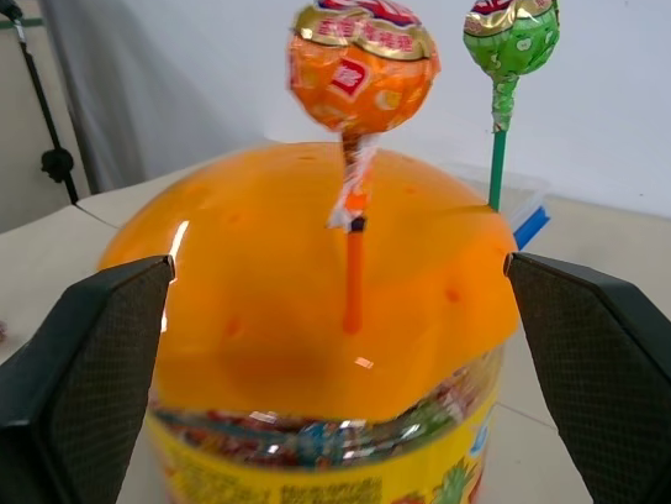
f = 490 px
Which one's further back, point (606, 462) or point (375, 373)? Reply in plain English. Answer: Point (375, 373) is further.
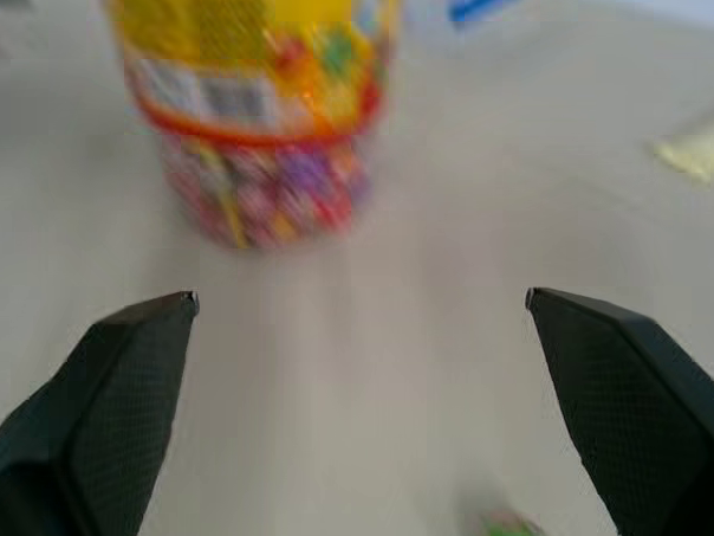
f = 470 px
Which one's further back, point (140, 418) or point (258, 88)? Reply in plain English. Answer: Point (258, 88) is further.
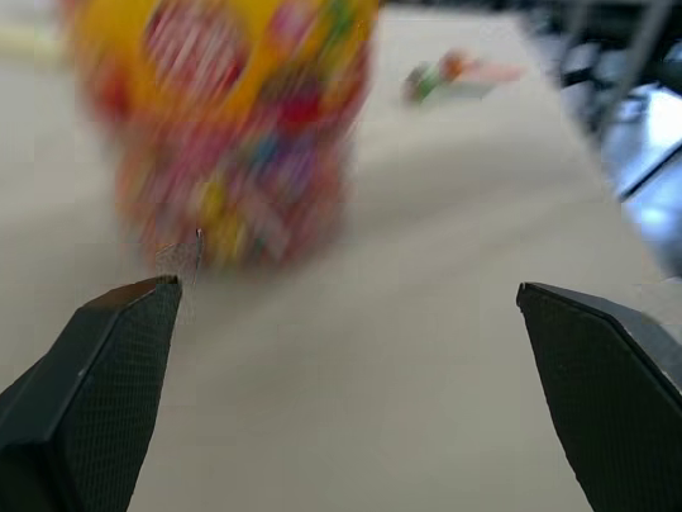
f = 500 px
Which one's further back, point (303, 34) or point (120, 335)? Reply in plain English. Answer: Point (303, 34) is further.
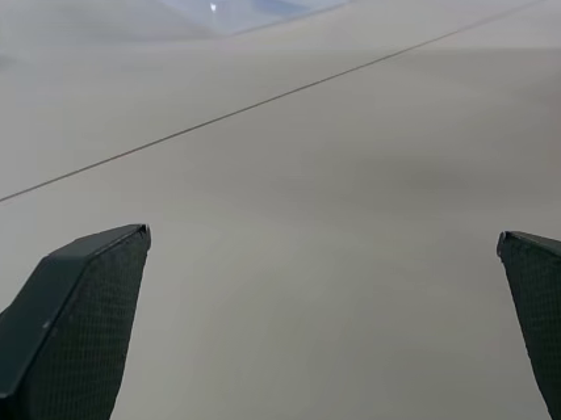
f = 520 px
Which one's further back, point (298, 126) or point (556, 373)? Reply in plain English. Answer: Point (298, 126) is further.
